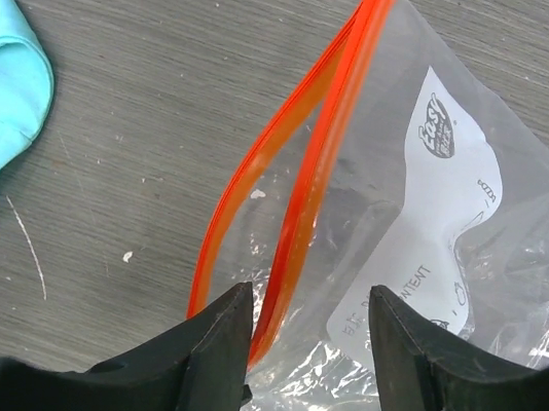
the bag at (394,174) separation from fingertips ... 16.1 cm.
